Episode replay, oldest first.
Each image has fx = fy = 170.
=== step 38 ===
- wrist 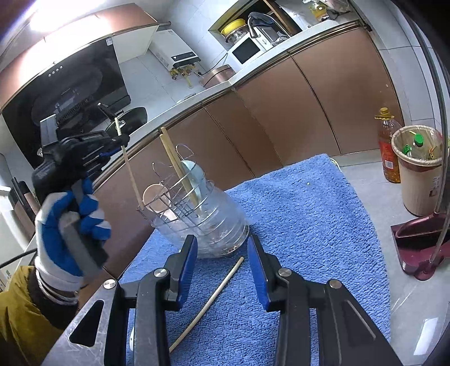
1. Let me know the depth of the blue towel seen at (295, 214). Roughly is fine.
About 23 centimetres.
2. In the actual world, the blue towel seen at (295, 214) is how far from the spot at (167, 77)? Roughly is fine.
About 163 centimetres.
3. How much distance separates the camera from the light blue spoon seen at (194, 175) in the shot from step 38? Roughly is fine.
About 21 centimetres.
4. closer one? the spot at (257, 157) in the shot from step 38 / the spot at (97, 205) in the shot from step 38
The spot at (97, 205) in the shot from step 38.
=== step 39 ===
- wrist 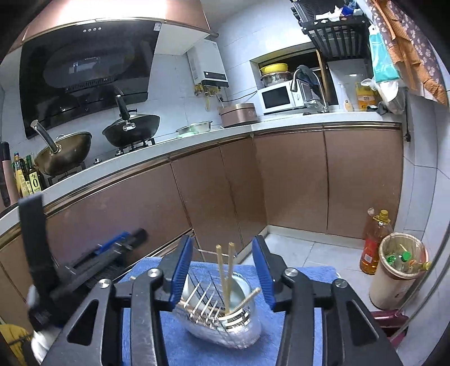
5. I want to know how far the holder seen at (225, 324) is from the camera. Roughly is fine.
About 16 centimetres.
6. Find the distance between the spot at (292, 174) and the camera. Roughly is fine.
About 95 centimetres.
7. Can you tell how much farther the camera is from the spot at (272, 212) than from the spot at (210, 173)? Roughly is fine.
About 37 centimetres.
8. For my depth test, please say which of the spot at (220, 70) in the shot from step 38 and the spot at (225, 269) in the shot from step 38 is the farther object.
The spot at (220, 70) in the shot from step 38.
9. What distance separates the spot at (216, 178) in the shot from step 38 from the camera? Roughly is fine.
About 84 centimetres.
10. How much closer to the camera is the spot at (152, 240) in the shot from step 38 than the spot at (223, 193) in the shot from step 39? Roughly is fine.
36 centimetres.
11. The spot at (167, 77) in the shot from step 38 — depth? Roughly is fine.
About 126 centimetres.
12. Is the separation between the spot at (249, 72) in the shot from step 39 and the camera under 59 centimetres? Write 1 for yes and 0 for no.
0
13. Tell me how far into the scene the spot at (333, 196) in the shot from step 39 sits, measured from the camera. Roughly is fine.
About 81 centimetres.
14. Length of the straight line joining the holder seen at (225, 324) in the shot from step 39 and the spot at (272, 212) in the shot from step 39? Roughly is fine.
About 106 centimetres.
